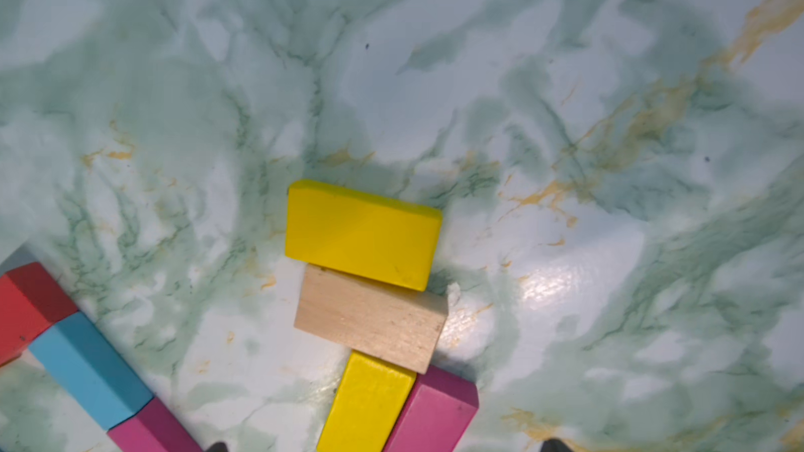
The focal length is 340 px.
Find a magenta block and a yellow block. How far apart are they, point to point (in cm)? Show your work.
Magenta block: at (439, 410), depth ≈ 14.8 cm
Yellow block: at (352, 232), depth ≈ 12.7 cm
Offset in the image plane ≈ 8.0 cm
Depth offset = 14.8 - 12.7 = 2.1 cm
Total distance = √(offset in the image plane² + depth offset²) = √(8.0² + 2.1²) = 8.3 cm
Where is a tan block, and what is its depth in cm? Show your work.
Pixel: (381, 318)
Edge pixels: (301, 291), (438, 337)
Size in the image = √((438 - 301)² + (337 - 291)²) = 145 px
Real size ≈ 5.9 cm
Depth = focal length · real size / size in the image = 340 · 5.9 / 145 = 13.8 cm
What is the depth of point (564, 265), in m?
0.135
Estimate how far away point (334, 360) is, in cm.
16.5
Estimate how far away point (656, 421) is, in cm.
15.2
